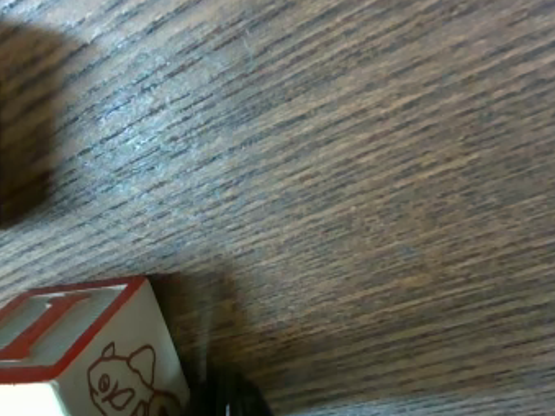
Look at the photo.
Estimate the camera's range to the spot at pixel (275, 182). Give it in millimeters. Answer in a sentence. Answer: Relative to the camera, the spot at pixel (275, 182) sits at a depth of 81 mm.
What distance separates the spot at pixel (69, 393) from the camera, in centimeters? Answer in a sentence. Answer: The spot at pixel (69, 393) is at a depth of 7.0 cm.
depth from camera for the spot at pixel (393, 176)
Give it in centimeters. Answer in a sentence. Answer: From where the picture was taken, the spot at pixel (393, 176) is about 7.7 cm away.
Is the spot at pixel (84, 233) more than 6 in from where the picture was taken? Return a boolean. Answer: false
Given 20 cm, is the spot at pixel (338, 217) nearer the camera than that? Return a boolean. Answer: true
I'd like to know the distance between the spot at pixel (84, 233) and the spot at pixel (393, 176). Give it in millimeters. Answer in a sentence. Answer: The distance of the spot at pixel (84, 233) from the spot at pixel (393, 176) is about 54 mm.
